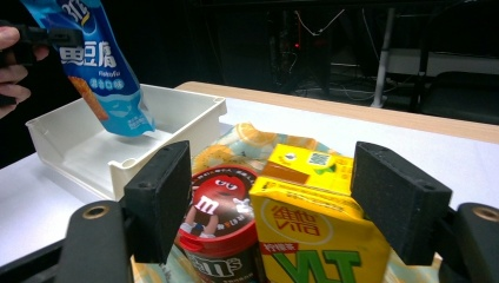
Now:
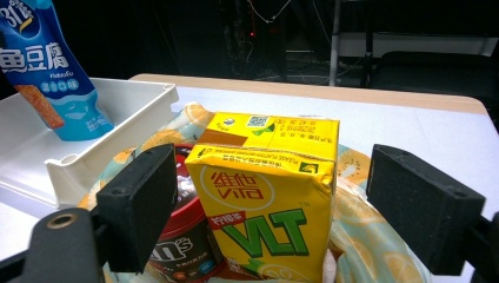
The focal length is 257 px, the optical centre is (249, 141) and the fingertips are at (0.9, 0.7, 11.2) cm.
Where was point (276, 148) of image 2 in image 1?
[338, 191]
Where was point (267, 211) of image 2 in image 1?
[322, 247]
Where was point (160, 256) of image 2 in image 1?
[210, 271]
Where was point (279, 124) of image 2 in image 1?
[341, 165]
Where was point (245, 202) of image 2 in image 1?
[300, 235]
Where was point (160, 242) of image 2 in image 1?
[213, 259]
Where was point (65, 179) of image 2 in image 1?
[123, 180]
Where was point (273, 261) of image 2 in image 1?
out of view
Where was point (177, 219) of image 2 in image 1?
[231, 241]
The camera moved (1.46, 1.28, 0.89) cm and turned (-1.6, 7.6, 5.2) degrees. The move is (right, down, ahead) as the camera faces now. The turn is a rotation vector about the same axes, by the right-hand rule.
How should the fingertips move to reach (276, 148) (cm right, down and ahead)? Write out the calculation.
Match in image 1: (338, 191)
Lens distortion: small
Corrected for the turn = (338, 191) rotated by (1.6, -7.6, -5.2) degrees = (305, 175)
Disparity in x = 305 − 276 = 29 px
Pixels from centre = 305 − 249 = 56 px
Depth = (focal length × move right − pixels from centre × move ahead) ÷ disparity = (257 × 1.46 − 56 × 0.89) ÷ 29 = (375.22 − 49.84) ÷ 29 = 325.38 ÷ 29 = 11.2 cm
Right of the camera = (x − centre x) × depth ÷ focal length = (276 − 249) × 11.2 ÷ 257 = 1.2 cm
Down from the camera = (y − centre y) × depth ÷ focal length = (148 − 141) × 11.2 ÷ 257 = 0.3 cm
Offset = (right, down, depth) − fingertips = (1.2, 0.3, 11.2) − (0.9, 0.7, 11.2) = (0.3, -0.4, 0.0) cm
Between the fingers? yes
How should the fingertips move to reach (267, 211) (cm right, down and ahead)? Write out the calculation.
Match in image 1: (322, 247)
Lens distortion: small
Corrected for the turn = (322, 247) rotated by (1.6, -7.6, -5.2) degrees = (294, 230)
Disparity in x = 294 − 267 = 27 px
Pixels from centre = 294 − 249 = 45 px
Depth = (focal length × move right − pixels from centre × move ahead) ÷ disparity = (257 × 1.46 − 45 × 0.89) ÷ 27 = (375.22 − 40.05) ÷ 27 = 335.17 ÷ 27 = 12.4 cm
Right of the camera = (x − centre x) × depth ÷ focal length = (267 − 249) × 12.4 ÷ 257 = 0.9 cm
Down from the camera = (y − centre y) × depth ÷ focal length = (211 − 141) × 12.4 ÷ 257 = 3.4 cm
Offset = (right, down, depth) − fingertips = (0.9, 3.4, 12.4) − (0.9, 0.7, 11.2) = (0.0, 2.7, 1.2) cm
Between the fingers? no
